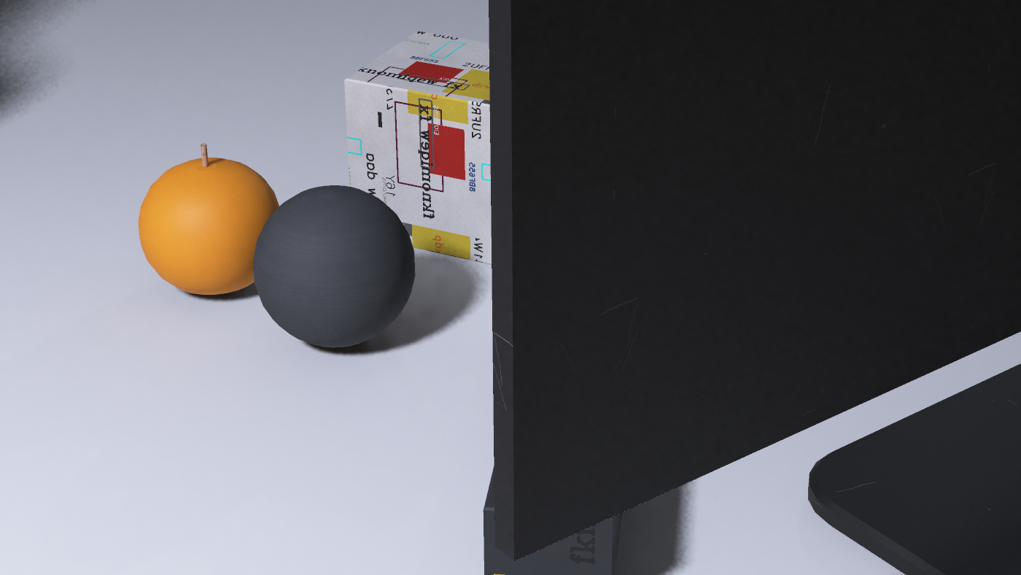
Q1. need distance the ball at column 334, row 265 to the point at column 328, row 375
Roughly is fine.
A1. Looks like 49 mm.

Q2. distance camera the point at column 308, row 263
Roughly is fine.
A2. The point at column 308, row 263 sits about 715 mm away.

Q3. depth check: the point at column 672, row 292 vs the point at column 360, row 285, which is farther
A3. The point at column 360, row 285 is the farther one.

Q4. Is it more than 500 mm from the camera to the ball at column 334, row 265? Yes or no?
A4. Yes.

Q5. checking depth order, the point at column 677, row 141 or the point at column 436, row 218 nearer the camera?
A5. Closer: the point at column 677, row 141

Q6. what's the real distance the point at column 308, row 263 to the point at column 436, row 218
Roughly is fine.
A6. roughly 117 mm

